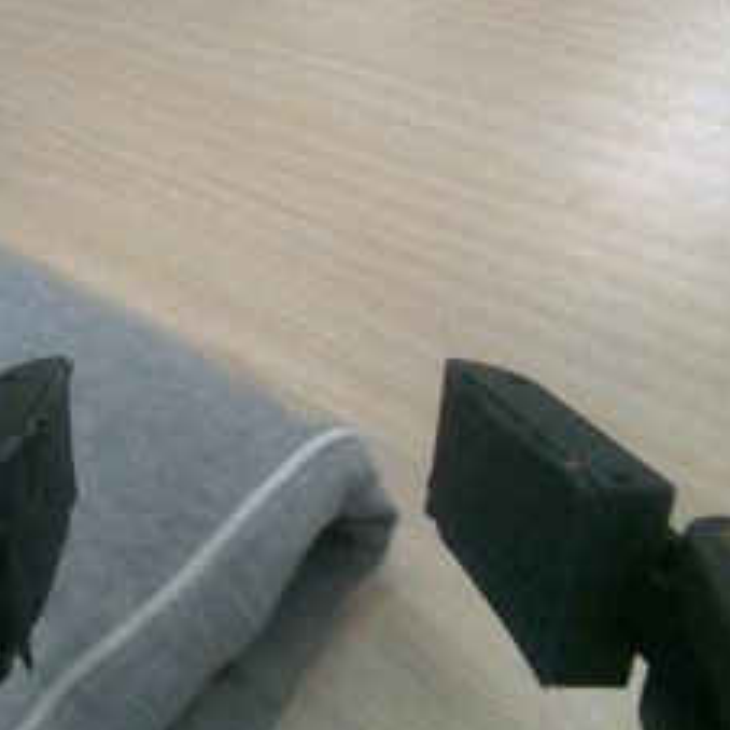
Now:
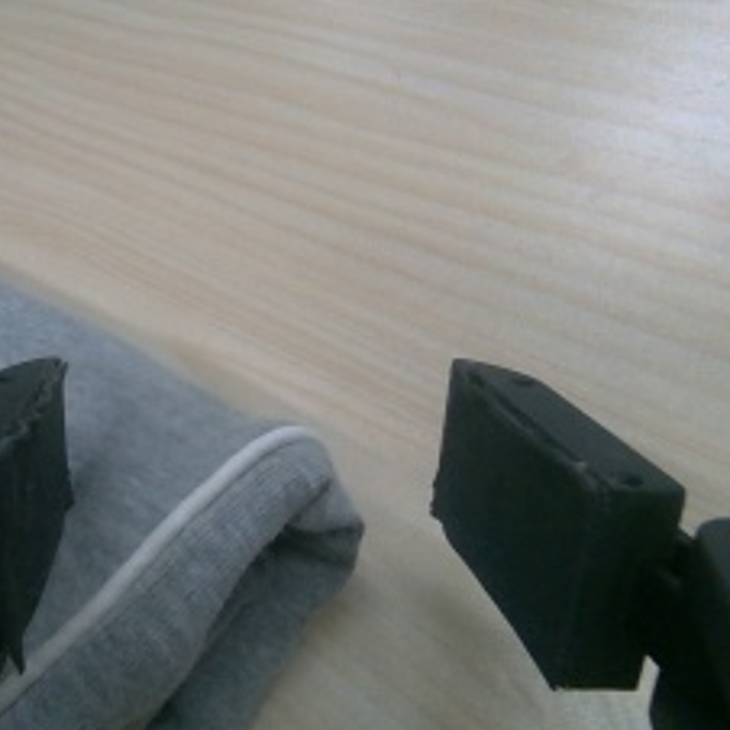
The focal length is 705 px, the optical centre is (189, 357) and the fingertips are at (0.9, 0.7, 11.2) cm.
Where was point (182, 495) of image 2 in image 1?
[254, 482]
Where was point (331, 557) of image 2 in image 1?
[368, 541]
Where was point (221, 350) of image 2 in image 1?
[262, 359]
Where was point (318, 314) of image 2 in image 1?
[351, 330]
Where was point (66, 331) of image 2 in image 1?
[137, 338]
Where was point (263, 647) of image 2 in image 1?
[309, 617]
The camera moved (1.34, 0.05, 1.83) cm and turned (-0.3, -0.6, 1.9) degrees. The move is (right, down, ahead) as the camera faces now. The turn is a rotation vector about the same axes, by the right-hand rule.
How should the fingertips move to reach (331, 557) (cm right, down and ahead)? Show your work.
In image 1: (368, 541)
Lens distortion: small
With the camera's turn undone = (368, 541) rotated by (0.3, 0.6, -1.9) degrees = (382, 531)
Disparity in x = 382 − 331 = 51 px
Pixels from centre = 382 − 189 = 193 px
Depth = (focal length × move right − pixels from centre × move ahead) / disparity = (705 × 1.34 − 193 × 1.83) / 51 = (944.7 − 353.19) / 51 = 591.51 / 51 = 11.6 cm
Right of the camera = (x − centre x) × depth / focal length = (331 − 189) × 11.6 / 705 = 2.3 cm
Down from the camera = (y − centre y) × depth / focal length = (557 − 357) × 11.6 / 705 = 3.3 cm
From the fingertips = (right, down, depth) − fingertips = (2.3, 3.3, 11.6) − (0.9, 0.7, 11.2) = (1.4, 2.6, 0.4) cm
Between the fingers? no
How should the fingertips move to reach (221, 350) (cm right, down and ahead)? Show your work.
In image 1: (262, 359)
Lens distortion: small
With the camera's turn undone = (262, 359) rotated by (0.3, 0.6, -1.9) degrees = (269, 353)
Disparity in x = 269 − 221 = 48 px
Pixels from centre = 269 − 189 = 80 px
Depth = (focal length × move right − pixels from centre × move ahead) / disparity = (705 × 1.34 − 80 × 1.83) / 48 = (944.7 − 146.4) / 48 = 798.3 / 48 = 16.6 cm
Right of the camera = (x − centre x) × depth / focal length = (221 − 189) × 16.6 / 705 = 0.8 cm
Down from the camera = (y − centre y) × depth / focal length = (350 − 357) × 16.6 / 705 = -0.2 cm
From the fingertips = (right, down, depth) − fingertips = (0.8, -0.2, 16.6) − (0.9, 0.7, 11.2) = (-0.1, -0.9, 5.4) cm
Between the fingers? no
